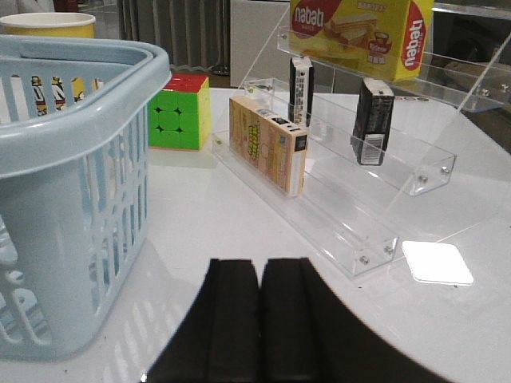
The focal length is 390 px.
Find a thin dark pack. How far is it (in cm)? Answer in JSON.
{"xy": [301, 89], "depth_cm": 46.2}
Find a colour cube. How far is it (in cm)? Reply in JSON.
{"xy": [180, 112], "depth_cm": 56.5}
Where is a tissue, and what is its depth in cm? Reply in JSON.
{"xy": [373, 120], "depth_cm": 37.3}
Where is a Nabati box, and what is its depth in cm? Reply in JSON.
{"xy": [359, 33], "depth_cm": 43.7}
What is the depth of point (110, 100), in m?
0.214
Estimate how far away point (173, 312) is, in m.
0.322
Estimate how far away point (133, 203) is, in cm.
33.7
